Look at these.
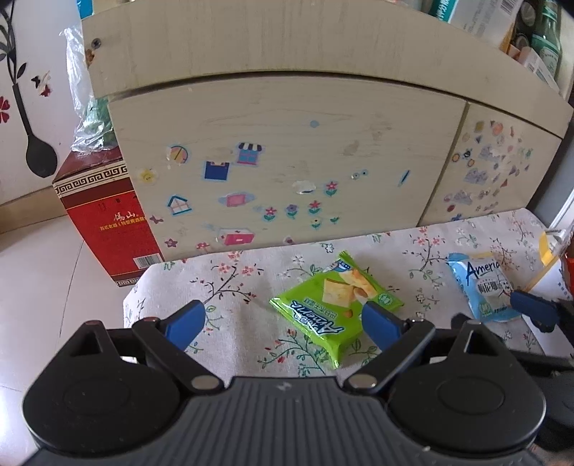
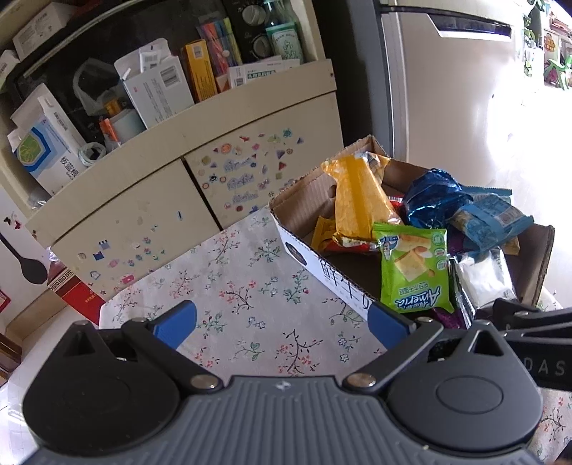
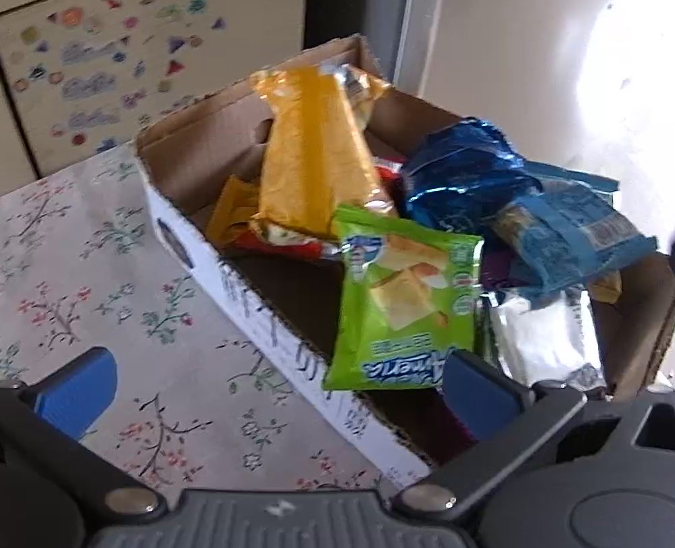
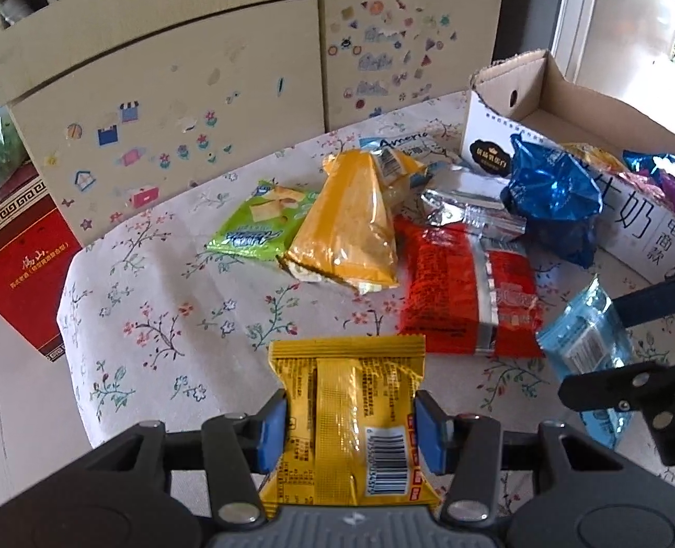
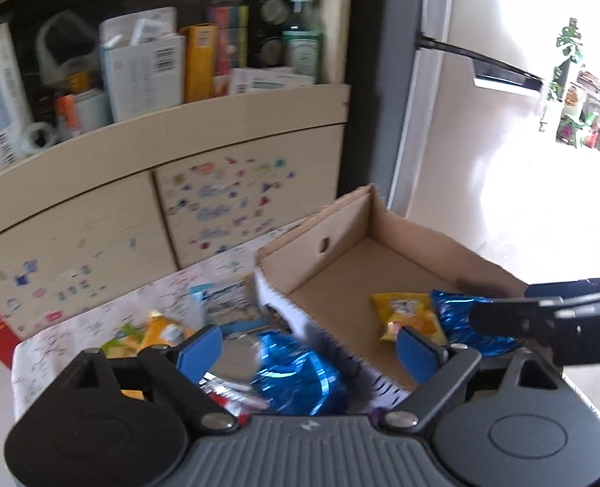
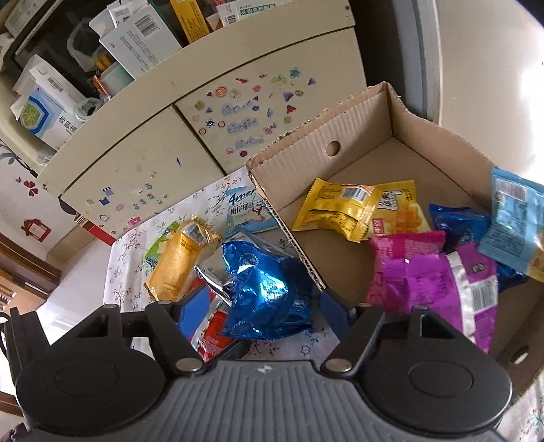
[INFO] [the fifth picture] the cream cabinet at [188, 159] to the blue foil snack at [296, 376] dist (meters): 0.250
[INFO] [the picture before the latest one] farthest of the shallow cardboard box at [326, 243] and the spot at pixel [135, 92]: shallow cardboard box at [326, 243]
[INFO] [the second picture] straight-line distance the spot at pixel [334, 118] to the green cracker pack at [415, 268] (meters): 0.318
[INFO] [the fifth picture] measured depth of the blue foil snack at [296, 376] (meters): 0.205
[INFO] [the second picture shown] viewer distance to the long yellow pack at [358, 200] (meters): 0.242
